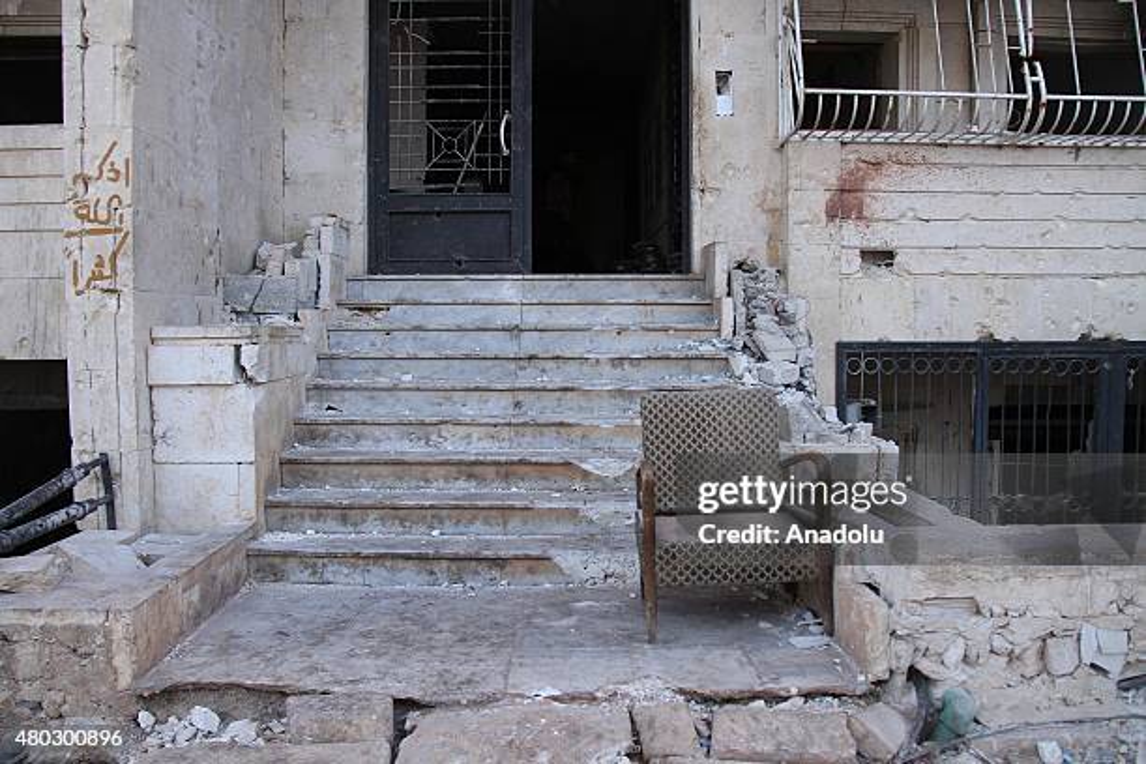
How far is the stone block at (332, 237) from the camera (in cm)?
698.6
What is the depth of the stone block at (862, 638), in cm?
339.3
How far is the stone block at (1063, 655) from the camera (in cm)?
342.2
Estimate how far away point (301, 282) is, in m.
6.516
